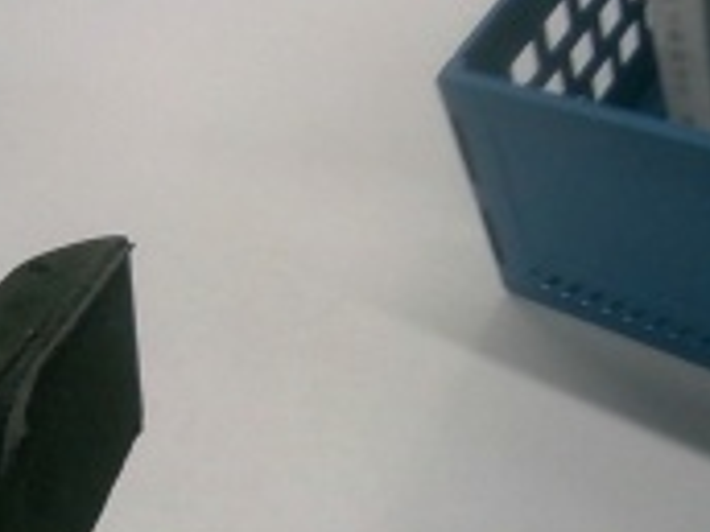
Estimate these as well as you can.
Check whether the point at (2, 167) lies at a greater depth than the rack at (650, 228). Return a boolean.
True
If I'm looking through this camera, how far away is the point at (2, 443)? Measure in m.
About 0.069 m.
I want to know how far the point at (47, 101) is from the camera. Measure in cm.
About 41.1 cm.
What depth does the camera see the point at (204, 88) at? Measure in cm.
I'd estimate 37.9 cm.
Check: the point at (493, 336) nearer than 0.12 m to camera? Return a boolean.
False
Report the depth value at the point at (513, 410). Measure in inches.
Its depth is about 9.8 in.
